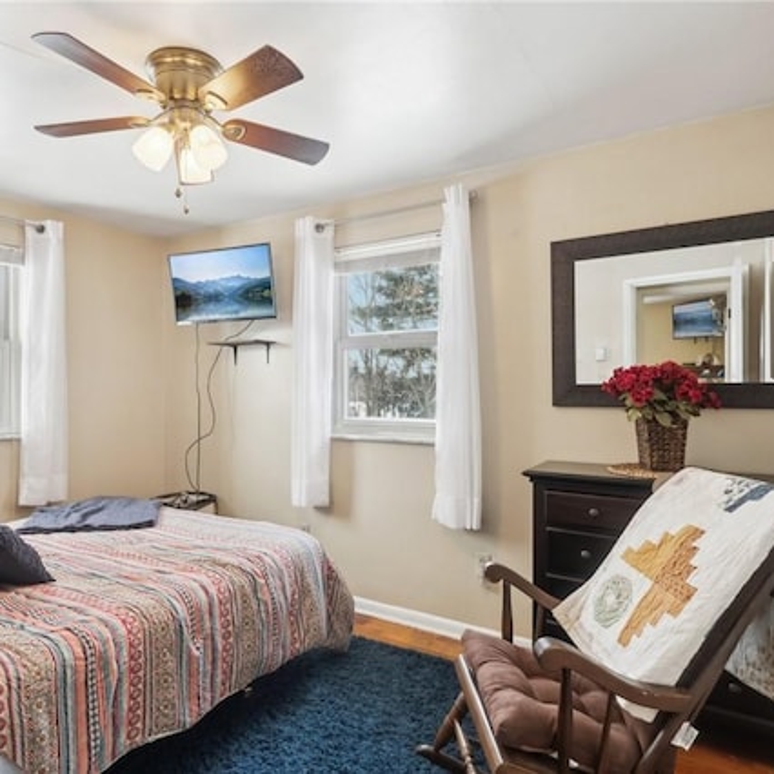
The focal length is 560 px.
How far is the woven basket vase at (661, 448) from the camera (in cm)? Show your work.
Opposite edges: (654, 420), (654, 472)
Real span: about 20.4 cm
Span in pixels = 472 - 420 = 52 px
Depth = focal length * real span / span in pixels = 560 * 20.4 / 52 = 219.7 cm
